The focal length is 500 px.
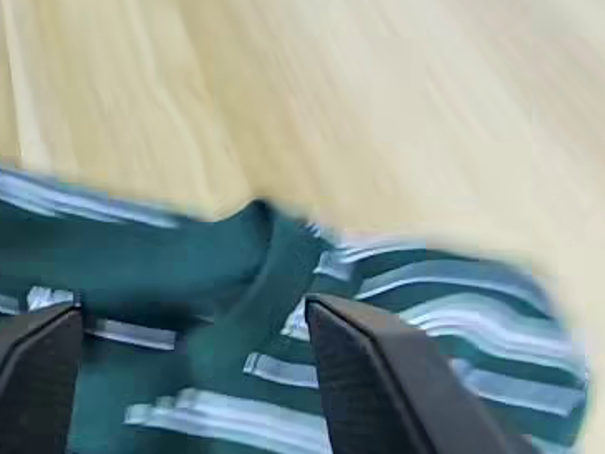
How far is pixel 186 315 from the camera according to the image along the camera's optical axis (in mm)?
159

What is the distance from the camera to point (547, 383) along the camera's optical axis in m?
0.177

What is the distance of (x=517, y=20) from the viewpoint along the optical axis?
308 millimetres

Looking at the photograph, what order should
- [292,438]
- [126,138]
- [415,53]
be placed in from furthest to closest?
1. [415,53]
2. [126,138]
3. [292,438]

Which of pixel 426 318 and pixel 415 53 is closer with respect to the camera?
pixel 426 318

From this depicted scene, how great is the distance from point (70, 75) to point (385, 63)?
152 mm

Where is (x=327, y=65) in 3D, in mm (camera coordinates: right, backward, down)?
(11, -256, -79)

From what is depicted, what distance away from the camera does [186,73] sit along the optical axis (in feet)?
0.763

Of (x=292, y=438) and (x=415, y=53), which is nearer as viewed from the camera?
(x=292, y=438)

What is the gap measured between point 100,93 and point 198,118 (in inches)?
1.76

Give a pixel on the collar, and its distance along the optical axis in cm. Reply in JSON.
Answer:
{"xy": [98, 279], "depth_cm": 15.5}

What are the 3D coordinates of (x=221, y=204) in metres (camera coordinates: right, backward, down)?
(-0.032, -0.196, -0.009)

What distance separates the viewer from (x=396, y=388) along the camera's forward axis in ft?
0.223

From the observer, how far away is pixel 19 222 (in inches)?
6.52

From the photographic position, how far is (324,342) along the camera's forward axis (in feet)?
0.303

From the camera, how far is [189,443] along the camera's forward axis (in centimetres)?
14.1

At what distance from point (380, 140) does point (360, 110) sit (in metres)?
0.019
